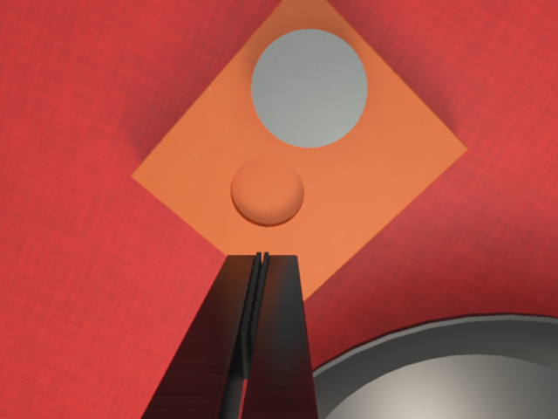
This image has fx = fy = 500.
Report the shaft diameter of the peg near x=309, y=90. Around 4cm.
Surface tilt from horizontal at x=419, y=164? Around 0 deg.
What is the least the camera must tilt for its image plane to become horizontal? Around 19 deg.
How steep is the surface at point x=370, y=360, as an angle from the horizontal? Around 28 deg.
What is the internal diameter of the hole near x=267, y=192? Around 3cm.
